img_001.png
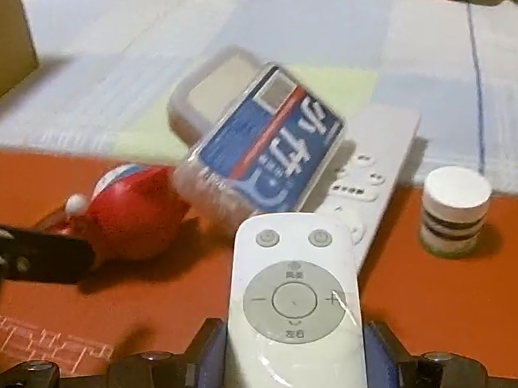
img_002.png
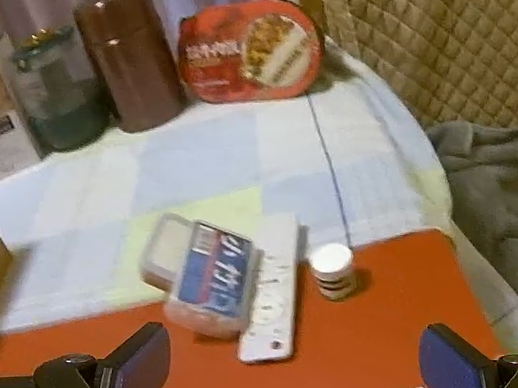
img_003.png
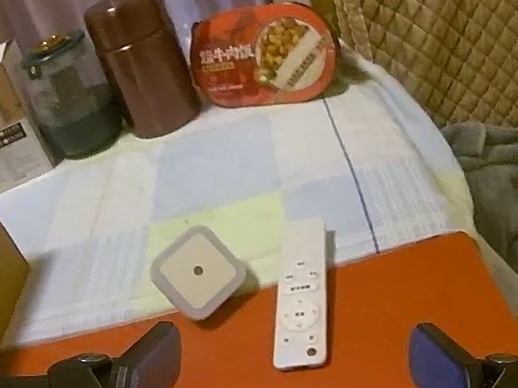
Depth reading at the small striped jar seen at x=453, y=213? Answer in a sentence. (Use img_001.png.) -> The depth at the small striped jar seen at x=453, y=213 is 23.4 cm.
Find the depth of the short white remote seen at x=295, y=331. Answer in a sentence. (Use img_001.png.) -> Seen from the camera, the short white remote seen at x=295, y=331 lies at a depth of 13.9 cm.
